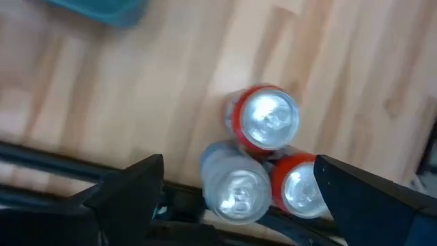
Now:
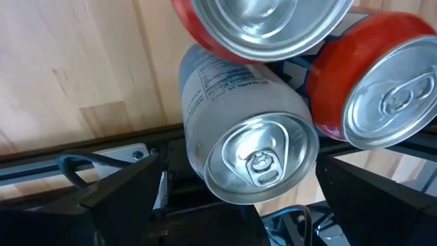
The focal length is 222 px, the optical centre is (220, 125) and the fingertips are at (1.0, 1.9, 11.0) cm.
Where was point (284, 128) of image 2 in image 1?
[256, 182]
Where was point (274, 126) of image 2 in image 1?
[252, 178]
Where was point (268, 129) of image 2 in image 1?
[249, 178]
